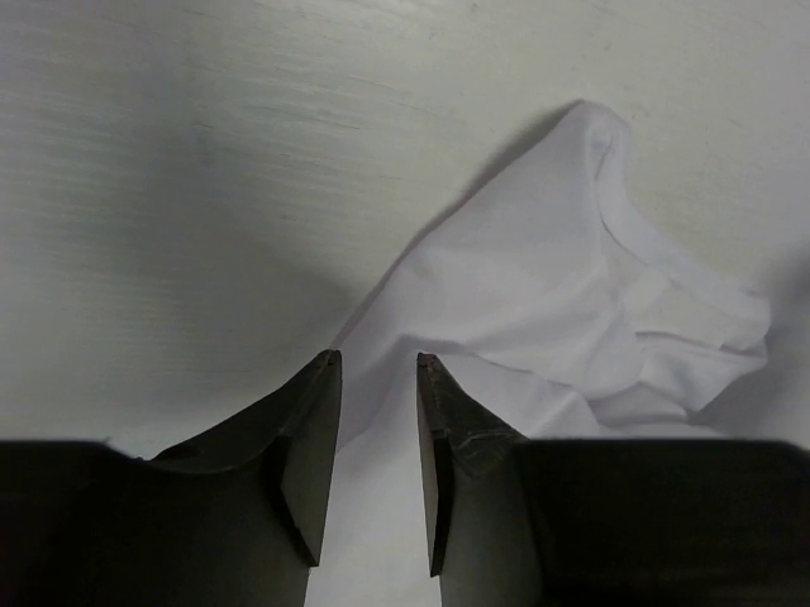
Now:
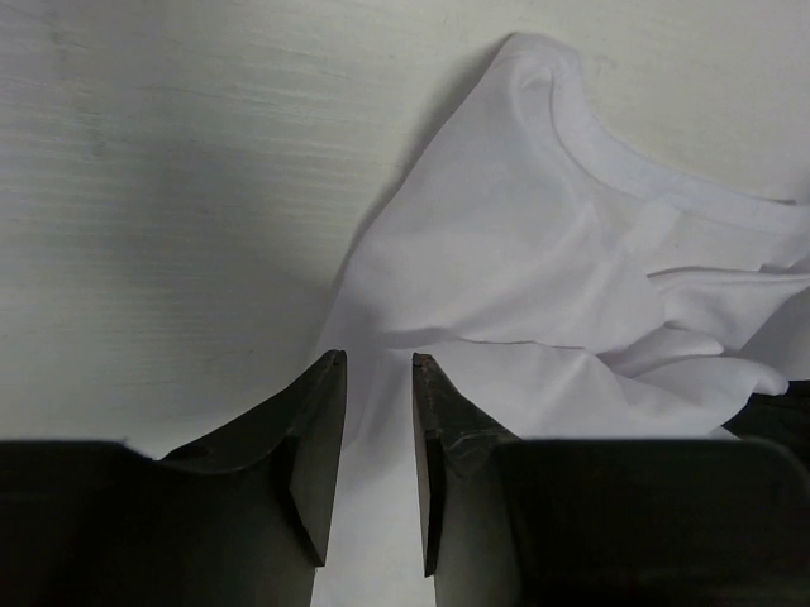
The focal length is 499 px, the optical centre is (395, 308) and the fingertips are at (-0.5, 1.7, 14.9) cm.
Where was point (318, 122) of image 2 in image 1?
[390, 145]
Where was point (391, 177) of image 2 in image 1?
[453, 199]
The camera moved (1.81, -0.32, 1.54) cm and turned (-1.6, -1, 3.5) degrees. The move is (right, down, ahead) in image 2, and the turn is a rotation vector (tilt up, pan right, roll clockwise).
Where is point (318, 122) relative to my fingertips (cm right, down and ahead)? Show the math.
In image 1: (390, 145)
Lens distortion: small
Corrected for the turn = (390, 145) rotated by (1.6, 1, -3.5) degrees = (388, 130)
Parallax in x = 388 - 318 = 70 px
Pixels from centre = 388 - 395 = -7 px
Depth = (focal length · move right - pixels from centre · move ahead) / parallax = (499 · 1.81 - (-7) · 1.54) / 70 = (903.19 - (-10.78)) / 70 = 913.97 / 70 = 13.1 cm
Right of the camera = (x - centre x) · depth / focal length = (318 - 395) · 13.1 / 499 = -2.0 cm
Down from the camera = (y - centre y) · depth / focal length = (122 - 308) · 13.1 / 499 = -4.9 cm
Offset = (right, down, depth) - fingertips = (-2.0, -4.9, 13.1) - (-0.5, 1.7, 14.9) = (-1.5, -6.6, -1.8) cm
Would closing now pinch that exact spot? no
